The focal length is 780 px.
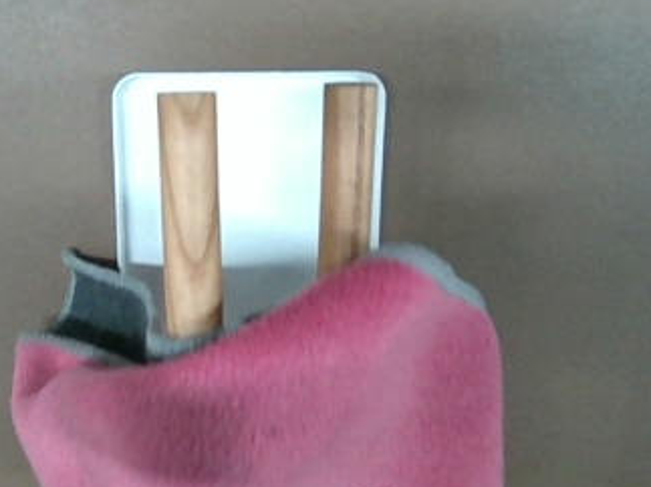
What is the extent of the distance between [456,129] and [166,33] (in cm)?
12.1

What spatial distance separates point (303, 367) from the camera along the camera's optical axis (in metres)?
0.191

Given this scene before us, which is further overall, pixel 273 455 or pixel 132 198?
pixel 132 198

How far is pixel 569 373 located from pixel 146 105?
0.214 m

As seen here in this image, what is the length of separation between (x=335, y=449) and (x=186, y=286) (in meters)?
0.060

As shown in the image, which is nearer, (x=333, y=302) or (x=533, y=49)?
(x=333, y=302)

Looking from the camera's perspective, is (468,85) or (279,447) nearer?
(279,447)

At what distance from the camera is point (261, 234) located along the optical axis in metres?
0.317

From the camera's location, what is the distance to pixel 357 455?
0.224m

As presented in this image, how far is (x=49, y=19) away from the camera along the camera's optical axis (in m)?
0.291

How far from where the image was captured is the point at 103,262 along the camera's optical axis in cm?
31.8

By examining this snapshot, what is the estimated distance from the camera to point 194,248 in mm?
192

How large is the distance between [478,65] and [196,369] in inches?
7.33

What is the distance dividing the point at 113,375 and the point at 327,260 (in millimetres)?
68

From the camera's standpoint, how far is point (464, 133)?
32.4 centimetres

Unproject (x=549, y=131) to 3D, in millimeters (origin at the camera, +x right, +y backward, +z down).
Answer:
(88, -328, -45)

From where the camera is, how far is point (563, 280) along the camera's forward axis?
345 millimetres

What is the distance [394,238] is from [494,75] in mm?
75

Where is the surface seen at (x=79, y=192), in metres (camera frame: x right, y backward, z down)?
(-0.101, -0.309, -0.021)

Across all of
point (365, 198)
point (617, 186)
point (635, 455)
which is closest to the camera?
point (365, 198)

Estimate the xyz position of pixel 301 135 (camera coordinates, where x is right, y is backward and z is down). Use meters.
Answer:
(-0.010, -0.309, -0.042)

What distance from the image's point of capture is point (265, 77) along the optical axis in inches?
11.91

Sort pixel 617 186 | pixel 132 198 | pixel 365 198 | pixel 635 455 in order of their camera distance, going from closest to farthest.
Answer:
pixel 365 198 < pixel 132 198 < pixel 617 186 < pixel 635 455
